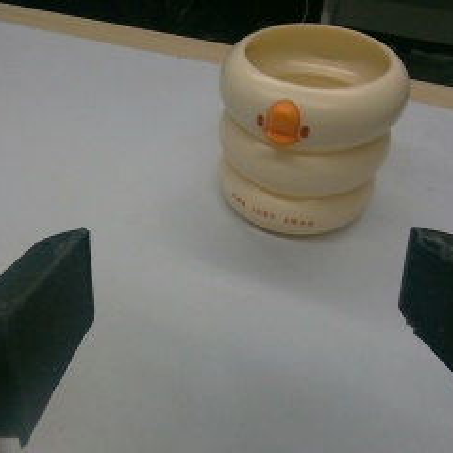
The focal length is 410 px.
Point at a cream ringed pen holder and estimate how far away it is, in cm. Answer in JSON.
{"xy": [308, 117], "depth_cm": 19.5}
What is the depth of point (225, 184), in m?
0.264
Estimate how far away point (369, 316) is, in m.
0.221
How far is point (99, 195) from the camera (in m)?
0.289
